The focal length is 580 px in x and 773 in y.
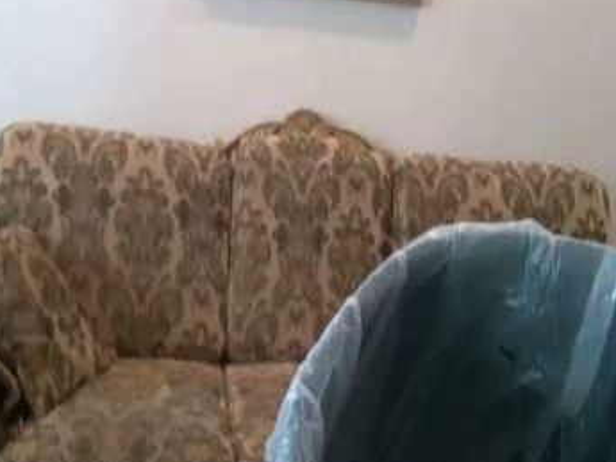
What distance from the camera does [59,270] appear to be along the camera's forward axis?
1.677m

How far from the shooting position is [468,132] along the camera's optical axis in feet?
7.491

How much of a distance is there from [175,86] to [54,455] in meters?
1.173

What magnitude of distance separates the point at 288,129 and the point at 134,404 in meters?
0.924

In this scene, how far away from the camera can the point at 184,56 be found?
2.063 meters

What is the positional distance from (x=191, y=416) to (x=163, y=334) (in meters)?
0.435

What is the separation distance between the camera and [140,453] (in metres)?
1.190

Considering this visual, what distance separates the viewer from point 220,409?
1.431m

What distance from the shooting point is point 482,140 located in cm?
229.5

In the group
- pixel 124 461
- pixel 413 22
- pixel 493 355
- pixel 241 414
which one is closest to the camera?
pixel 493 355

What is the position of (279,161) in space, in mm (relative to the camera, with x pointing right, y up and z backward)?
(-95, 167, -1888)

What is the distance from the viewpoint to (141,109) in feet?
6.699

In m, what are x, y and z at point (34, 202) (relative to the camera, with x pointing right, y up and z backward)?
(-0.819, 0.067, -1.683)

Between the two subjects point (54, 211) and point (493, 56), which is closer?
point (54, 211)

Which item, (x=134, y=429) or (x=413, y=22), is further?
(x=413, y=22)

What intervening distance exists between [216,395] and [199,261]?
15.49 inches

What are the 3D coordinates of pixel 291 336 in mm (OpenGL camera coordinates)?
(-53, -248, -1821)

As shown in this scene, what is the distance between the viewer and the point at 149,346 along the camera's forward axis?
171.7 cm

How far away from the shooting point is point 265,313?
1817mm

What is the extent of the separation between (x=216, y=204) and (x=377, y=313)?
1.615m

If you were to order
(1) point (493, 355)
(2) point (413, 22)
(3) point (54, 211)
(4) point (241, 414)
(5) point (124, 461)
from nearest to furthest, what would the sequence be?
(1) point (493, 355) → (5) point (124, 461) → (4) point (241, 414) → (3) point (54, 211) → (2) point (413, 22)

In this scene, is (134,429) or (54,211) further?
(54,211)

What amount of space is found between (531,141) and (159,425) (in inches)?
66.62
